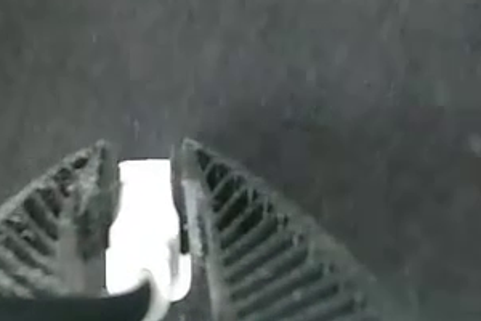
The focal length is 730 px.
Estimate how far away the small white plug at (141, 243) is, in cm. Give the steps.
Real span: about 1.2 cm
Edge pixels: (108, 243), (180, 243)
Span in the image = 180 - 108 = 72 px
Depth = focal length * real span / span in the image = 730 * 1.2 / 72 = 12.2 cm
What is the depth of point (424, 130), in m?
0.153
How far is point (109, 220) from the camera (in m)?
0.118
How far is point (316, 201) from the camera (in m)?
0.155
